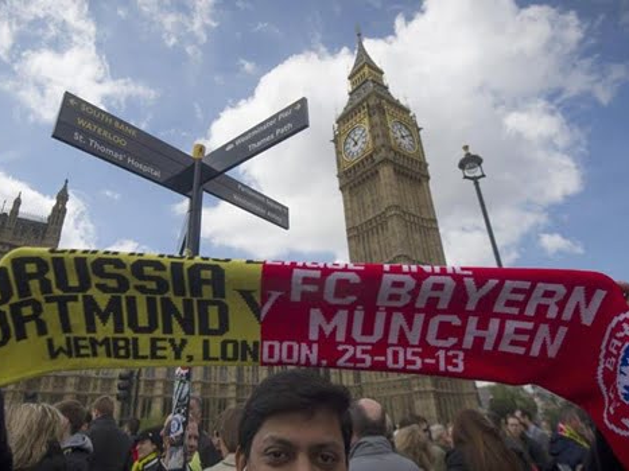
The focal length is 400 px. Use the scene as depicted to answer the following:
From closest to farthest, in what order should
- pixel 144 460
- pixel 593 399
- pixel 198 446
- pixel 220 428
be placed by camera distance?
pixel 593 399 → pixel 220 428 → pixel 144 460 → pixel 198 446

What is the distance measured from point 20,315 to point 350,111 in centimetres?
4983

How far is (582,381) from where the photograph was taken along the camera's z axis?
5.52ft

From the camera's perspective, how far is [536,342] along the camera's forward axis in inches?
68.1

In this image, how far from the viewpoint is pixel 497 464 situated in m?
2.82

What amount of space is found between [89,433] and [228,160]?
11.7 feet

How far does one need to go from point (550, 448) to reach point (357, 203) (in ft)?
142

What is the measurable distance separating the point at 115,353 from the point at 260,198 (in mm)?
3877

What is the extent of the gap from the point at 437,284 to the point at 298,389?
83cm

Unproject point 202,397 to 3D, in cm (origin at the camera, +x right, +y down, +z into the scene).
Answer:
(-1227, 1791, 4419)

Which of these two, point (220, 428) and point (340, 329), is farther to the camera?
point (220, 428)

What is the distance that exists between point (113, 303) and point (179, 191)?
11.0ft

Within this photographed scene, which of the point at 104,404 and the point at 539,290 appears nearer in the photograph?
the point at 539,290

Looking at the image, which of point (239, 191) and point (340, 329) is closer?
point (340, 329)

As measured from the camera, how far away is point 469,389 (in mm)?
39900

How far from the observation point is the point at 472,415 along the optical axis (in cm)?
322

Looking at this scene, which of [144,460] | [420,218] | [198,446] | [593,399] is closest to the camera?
[593,399]

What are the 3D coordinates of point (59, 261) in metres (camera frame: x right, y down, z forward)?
(-1.02, 0.11, 1.63)

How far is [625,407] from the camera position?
1566 millimetres

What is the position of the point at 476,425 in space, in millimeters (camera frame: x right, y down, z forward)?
(1287, 1513, 3105)

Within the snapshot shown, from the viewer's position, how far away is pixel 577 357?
1.69 m

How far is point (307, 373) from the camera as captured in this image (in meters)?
2.04

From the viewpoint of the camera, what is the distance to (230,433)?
3.53 meters
